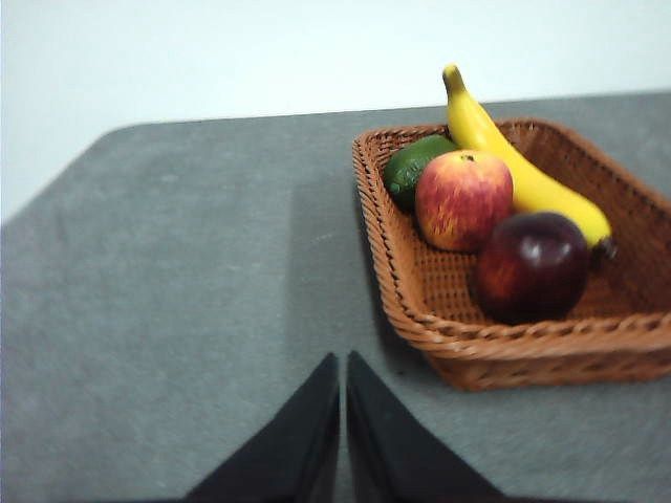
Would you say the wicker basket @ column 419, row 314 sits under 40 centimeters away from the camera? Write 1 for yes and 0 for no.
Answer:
1
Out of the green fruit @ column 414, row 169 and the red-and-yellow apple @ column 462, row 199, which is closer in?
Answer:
the red-and-yellow apple
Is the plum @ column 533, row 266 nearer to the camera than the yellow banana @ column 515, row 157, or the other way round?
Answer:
the plum
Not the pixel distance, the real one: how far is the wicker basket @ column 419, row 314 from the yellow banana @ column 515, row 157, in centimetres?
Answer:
roughly 22 centimeters
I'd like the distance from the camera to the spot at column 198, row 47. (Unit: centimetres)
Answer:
roughly 64 centimeters
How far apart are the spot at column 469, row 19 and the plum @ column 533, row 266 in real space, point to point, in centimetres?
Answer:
roughly 52 centimeters
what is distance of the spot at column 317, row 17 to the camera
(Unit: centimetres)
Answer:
roughly 63 centimeters
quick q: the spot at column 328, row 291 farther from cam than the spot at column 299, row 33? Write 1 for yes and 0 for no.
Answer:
0
